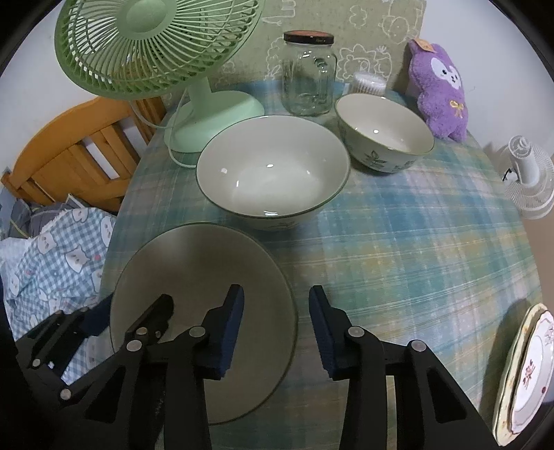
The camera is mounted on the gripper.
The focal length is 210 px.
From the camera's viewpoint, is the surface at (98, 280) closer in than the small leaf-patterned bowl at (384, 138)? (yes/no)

no

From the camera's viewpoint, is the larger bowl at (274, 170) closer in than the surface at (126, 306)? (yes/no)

no

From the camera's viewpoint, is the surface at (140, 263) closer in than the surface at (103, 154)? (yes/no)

yes

